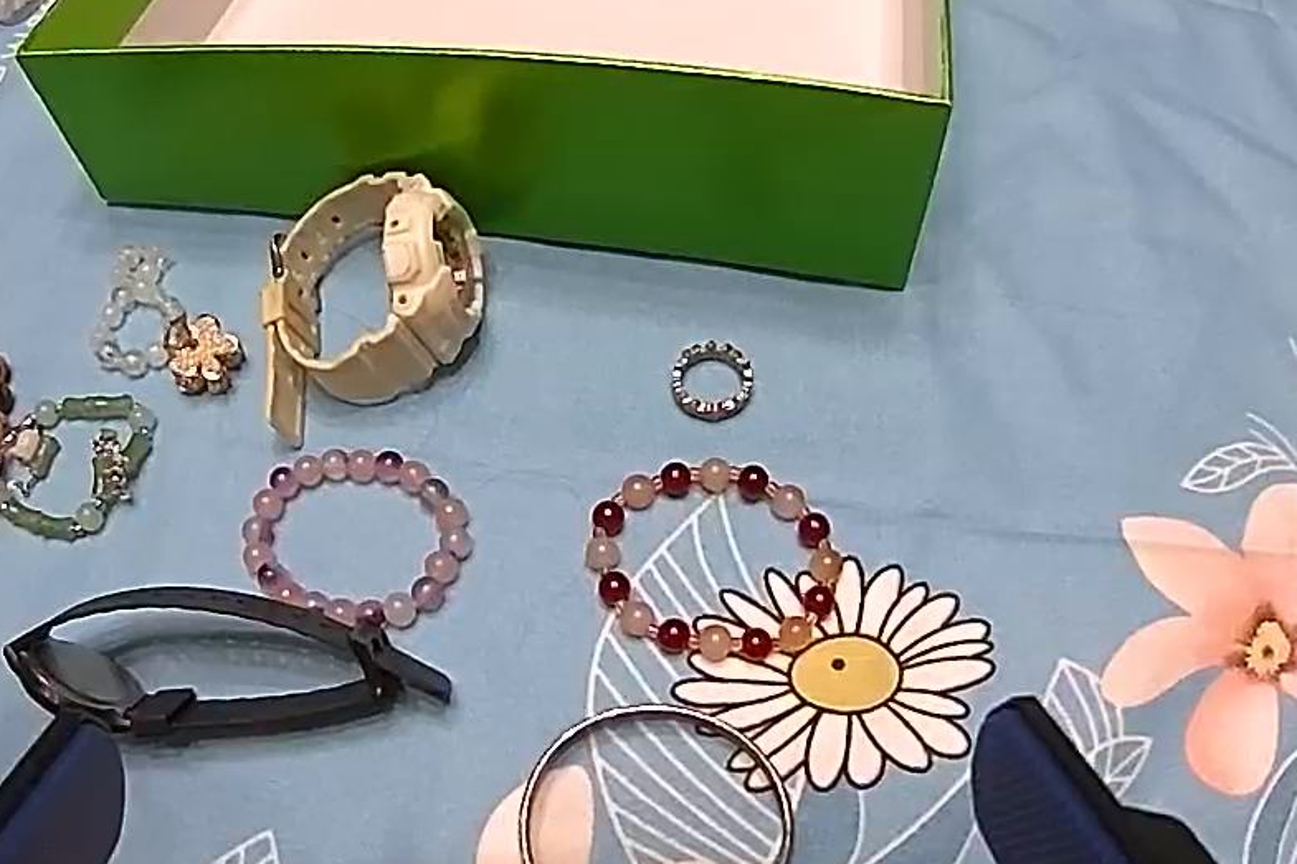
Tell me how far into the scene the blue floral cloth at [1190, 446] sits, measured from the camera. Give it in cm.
24.9cm
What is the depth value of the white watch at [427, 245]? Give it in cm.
25.9cm
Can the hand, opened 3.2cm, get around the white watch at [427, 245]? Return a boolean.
False
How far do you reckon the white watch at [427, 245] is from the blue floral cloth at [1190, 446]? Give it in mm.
220mm
